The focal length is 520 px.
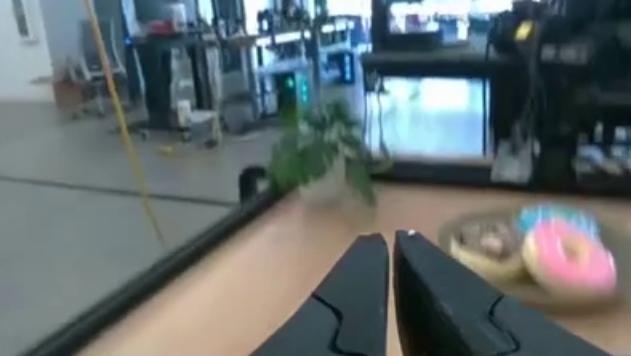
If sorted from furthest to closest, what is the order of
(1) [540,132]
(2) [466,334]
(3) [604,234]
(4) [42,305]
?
(4) [42,305]
(1) [540,132]
(3) [604,234]
(2) [466,334]

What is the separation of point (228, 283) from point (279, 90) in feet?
11.587

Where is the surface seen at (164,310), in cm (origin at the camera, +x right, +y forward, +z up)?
(-14.0, 49.1, -12.2)

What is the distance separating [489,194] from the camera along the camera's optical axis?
699mm

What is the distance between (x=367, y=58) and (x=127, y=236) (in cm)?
164.3

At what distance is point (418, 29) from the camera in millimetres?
1188

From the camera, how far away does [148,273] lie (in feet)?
1.740

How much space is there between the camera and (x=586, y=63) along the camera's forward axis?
19.78 inches

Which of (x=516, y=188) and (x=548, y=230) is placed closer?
(x=548, y=230)

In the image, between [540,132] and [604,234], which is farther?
[540,132]

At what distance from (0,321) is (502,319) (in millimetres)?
2122

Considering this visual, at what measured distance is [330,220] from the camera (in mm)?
657

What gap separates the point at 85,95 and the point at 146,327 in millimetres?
5129

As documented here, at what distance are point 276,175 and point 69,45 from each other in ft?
17.015

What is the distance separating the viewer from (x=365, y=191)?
0.651m

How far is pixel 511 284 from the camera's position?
0.454m

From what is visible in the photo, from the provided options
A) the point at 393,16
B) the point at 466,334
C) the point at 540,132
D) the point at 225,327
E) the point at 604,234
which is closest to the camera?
the point at 466,334

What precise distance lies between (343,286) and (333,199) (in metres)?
0.615

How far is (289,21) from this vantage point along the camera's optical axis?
164.71 inches

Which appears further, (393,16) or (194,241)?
(393,16)

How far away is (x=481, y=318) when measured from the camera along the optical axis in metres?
0.067

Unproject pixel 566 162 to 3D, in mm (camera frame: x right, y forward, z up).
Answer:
(335, 677, 20)

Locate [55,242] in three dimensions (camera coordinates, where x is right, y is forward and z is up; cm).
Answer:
(-118.1, 240.9, -29.3)
